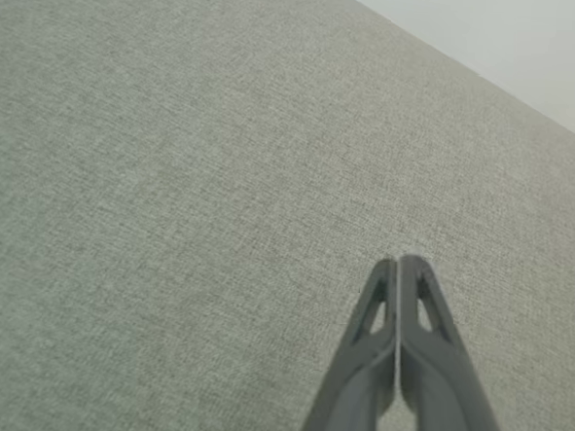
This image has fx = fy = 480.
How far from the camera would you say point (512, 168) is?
28.9 centimetres
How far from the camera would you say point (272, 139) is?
23.5 centimetres
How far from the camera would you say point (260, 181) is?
21.5 centimetres
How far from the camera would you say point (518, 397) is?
17.5 centimetres
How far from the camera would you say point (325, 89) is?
28.1 centimetres
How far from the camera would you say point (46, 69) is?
22.8 centimetres
